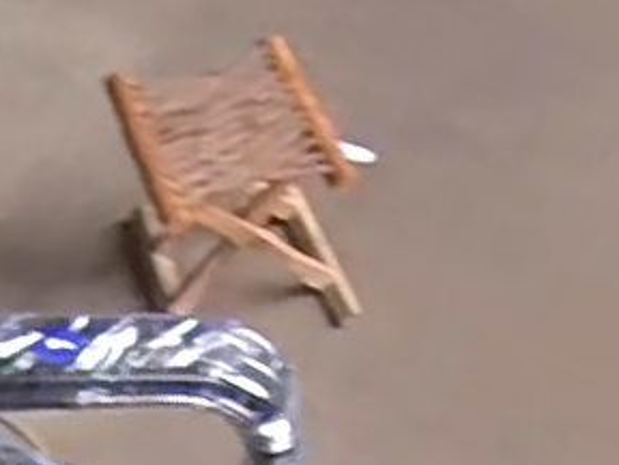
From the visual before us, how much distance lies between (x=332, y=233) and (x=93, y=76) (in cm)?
65.2

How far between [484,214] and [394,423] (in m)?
0.49

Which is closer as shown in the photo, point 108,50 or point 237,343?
point 237,343

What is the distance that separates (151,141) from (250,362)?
1.05 meters

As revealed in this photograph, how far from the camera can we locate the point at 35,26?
233.1 cm

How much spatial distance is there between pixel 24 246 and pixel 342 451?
1.683 ft

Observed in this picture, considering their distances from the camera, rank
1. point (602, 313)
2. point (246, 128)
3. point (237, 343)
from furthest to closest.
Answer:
point (602, 313)
point (246, 128)
point (237, 343)

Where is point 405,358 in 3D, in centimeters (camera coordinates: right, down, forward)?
(12.7, 16.6, 181.2)

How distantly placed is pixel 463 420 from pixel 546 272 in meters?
0.47

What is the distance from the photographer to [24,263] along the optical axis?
1.82 meters

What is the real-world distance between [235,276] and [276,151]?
22.2cm

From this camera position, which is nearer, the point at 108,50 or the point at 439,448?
the point at 439,448

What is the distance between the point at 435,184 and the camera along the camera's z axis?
2.06 metres

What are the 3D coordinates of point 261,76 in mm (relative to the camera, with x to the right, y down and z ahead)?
(-61, -194, 1730)

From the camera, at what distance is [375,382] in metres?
1.77

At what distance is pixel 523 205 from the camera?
86.20 inches

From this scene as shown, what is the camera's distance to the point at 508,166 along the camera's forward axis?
2183 millimetres

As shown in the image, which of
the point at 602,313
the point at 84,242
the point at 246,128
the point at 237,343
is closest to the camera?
the point at 237,343

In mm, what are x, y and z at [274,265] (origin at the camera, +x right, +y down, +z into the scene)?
(-46, 44, 1797)

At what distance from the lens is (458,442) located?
69.24 inches

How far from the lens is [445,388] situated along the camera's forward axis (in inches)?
71.72

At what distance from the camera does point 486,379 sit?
187.3cm
